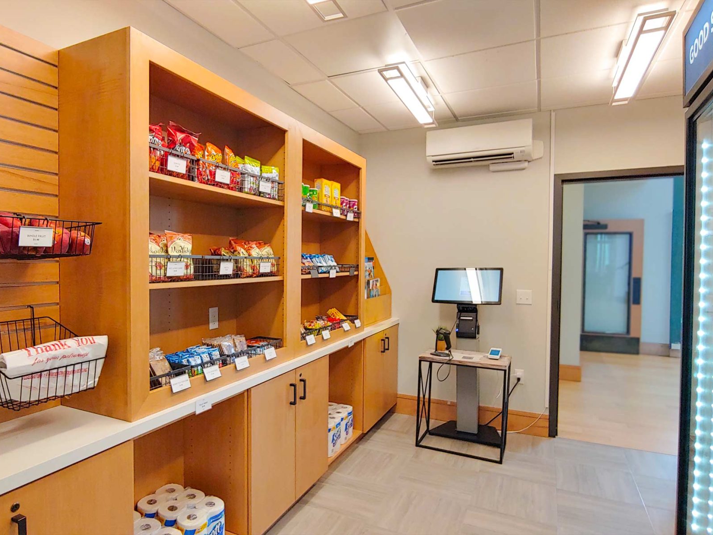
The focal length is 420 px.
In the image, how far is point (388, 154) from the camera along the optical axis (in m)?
4.31

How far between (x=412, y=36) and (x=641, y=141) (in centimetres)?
222

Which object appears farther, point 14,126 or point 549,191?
point 549,191

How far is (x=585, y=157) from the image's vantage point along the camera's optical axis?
3.59 meters

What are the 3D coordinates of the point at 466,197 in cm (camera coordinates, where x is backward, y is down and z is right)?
(-399, -66, 103)

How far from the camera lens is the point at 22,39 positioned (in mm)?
1554

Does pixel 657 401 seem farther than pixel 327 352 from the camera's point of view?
Yes

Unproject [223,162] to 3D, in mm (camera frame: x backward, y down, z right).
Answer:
(-2100, -520, -662)

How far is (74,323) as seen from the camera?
164cm

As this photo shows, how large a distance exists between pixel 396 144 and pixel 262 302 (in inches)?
97.1

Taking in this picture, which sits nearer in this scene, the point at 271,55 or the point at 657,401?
the point at 271,55

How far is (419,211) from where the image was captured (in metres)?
4.17

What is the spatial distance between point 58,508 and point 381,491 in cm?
201

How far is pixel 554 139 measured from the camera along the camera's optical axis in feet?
12.0

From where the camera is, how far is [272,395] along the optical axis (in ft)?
7.31

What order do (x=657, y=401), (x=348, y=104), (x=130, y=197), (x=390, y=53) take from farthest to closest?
(x=657, y=401) > (x=348, y=104) > (x=390, y=53) > (x=130, y=197)

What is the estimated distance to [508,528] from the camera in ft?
8.02

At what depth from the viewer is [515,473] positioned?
10.1ft

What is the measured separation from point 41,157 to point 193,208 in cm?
77

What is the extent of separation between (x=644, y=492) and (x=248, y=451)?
2630 mm

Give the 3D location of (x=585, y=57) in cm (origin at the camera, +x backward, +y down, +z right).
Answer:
(-270, -133, 145)

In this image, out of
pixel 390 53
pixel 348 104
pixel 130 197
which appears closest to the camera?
pixel 130 197

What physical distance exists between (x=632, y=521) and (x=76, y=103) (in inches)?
140
